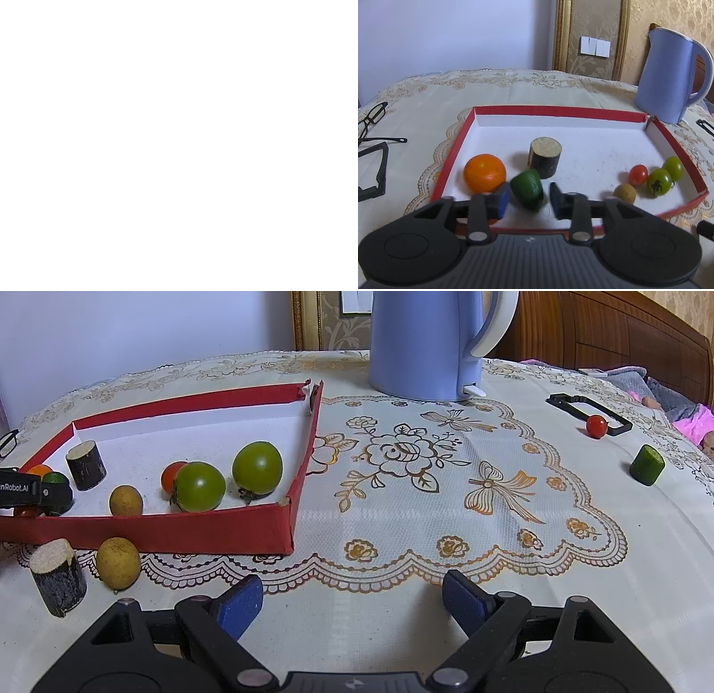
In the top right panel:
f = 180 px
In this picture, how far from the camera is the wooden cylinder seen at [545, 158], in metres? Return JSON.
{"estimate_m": 0.173}
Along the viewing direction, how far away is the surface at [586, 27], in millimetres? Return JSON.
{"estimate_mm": 678}
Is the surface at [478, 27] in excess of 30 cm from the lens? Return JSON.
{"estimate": true}
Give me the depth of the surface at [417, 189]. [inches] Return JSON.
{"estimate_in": 6.4}
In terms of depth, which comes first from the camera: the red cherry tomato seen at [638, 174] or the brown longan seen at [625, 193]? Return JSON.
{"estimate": "brown longan"}
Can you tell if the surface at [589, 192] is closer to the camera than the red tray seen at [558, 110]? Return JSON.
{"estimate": true}
